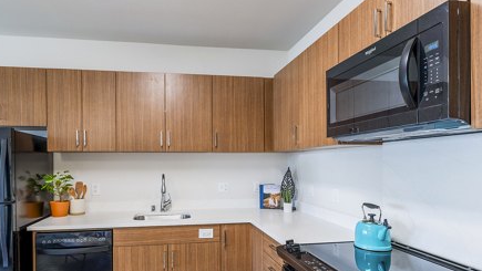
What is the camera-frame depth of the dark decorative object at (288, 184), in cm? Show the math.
Edge pixels: (288, 166), (288, 202)
Real span across the line of sight: about 34.8 cm
Span in the image = 202 - 166 = 36 px
Focal length: about 310 px
Distance from the camera = focal length * real span / span in the image = 310 * 34.8 / 36 = 299.7 cm
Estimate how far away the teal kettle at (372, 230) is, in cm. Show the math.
Edge pixels: (372, 203), (372, 251)
Real span across the line of sight: about 24.9 cm
Span in the image = 251 - 203 = 48 px
Distance from the camera = focal length * real span / span in the image = 310 * 24.9 / 48 = 160.8 cm
